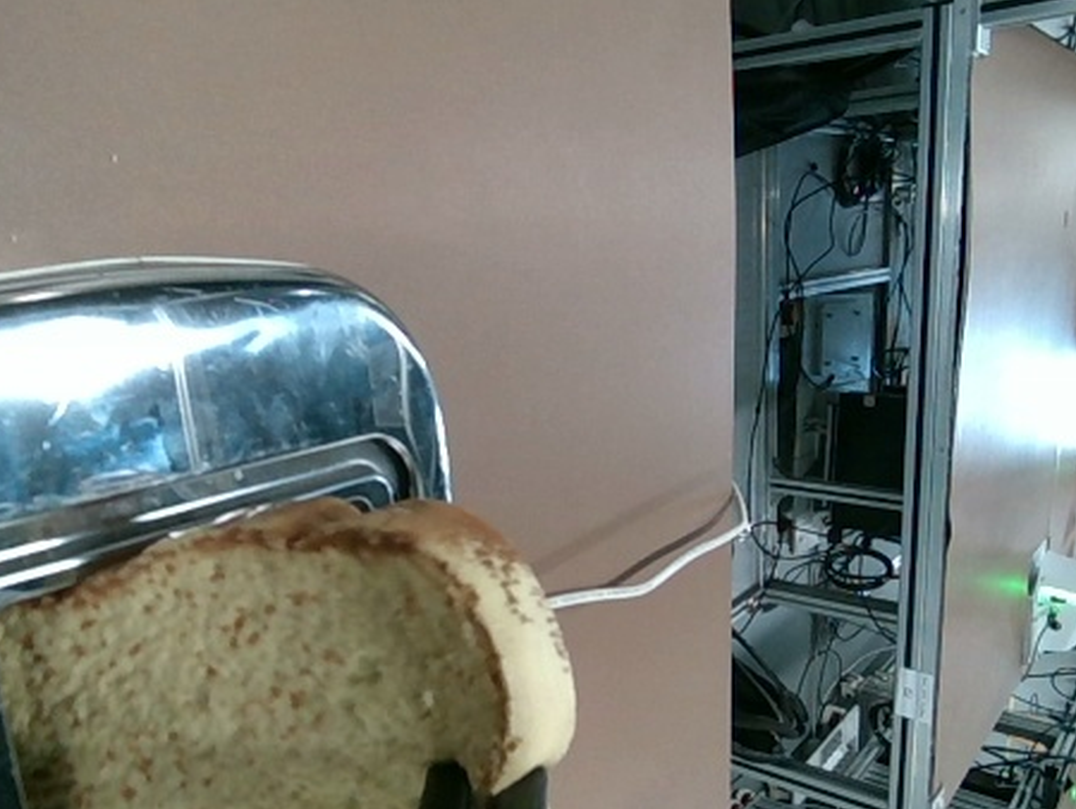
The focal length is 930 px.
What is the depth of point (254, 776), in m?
0.163
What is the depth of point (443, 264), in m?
0.484
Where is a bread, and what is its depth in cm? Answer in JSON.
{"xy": [230, 714], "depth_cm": 16.3}
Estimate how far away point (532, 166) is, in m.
0.527
